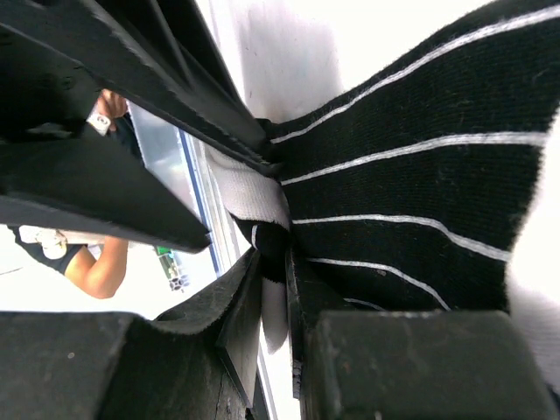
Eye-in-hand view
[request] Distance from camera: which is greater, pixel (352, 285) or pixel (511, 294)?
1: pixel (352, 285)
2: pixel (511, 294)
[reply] 1
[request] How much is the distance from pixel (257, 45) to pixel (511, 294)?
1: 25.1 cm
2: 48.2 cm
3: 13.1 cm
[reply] 3
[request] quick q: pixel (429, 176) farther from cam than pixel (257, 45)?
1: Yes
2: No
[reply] 2
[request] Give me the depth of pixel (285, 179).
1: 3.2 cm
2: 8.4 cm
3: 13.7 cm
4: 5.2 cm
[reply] 3
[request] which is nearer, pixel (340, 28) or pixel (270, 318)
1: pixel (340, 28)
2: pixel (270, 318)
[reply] 1
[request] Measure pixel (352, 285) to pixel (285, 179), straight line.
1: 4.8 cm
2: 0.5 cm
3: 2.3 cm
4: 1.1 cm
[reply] 1
